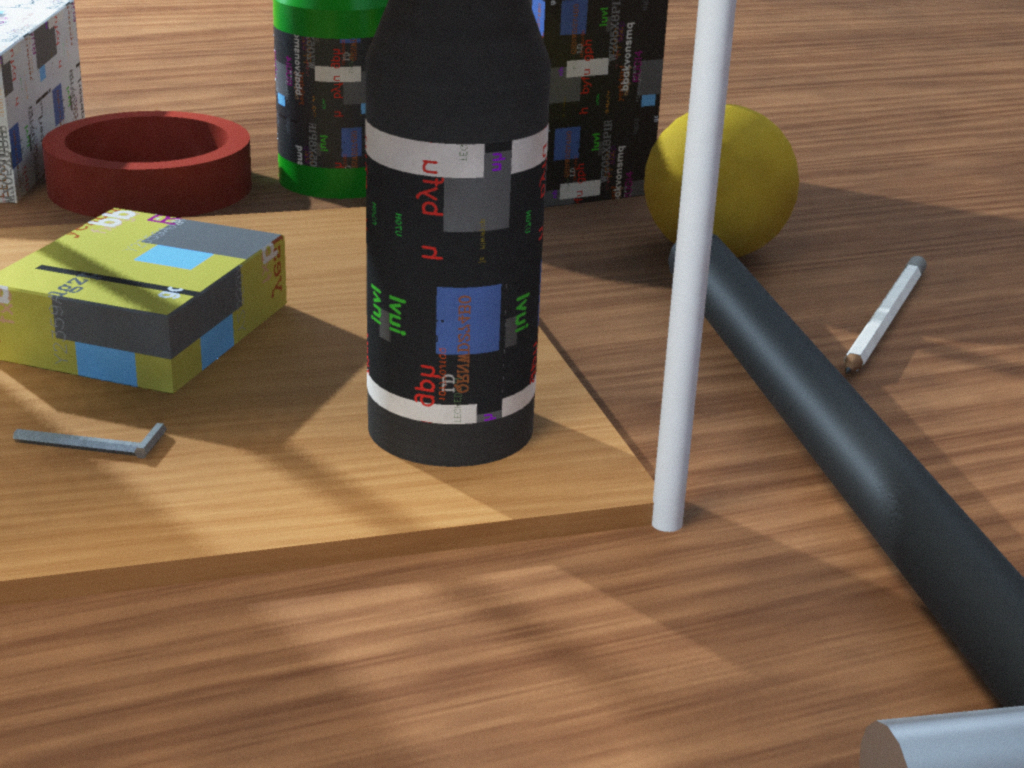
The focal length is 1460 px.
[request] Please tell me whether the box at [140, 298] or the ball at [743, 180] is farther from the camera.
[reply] ball
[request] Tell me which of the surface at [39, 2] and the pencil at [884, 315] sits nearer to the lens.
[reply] pencil at [884, 315]
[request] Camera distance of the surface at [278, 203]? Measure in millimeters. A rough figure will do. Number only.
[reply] 689
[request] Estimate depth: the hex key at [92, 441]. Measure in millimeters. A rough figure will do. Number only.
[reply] 451
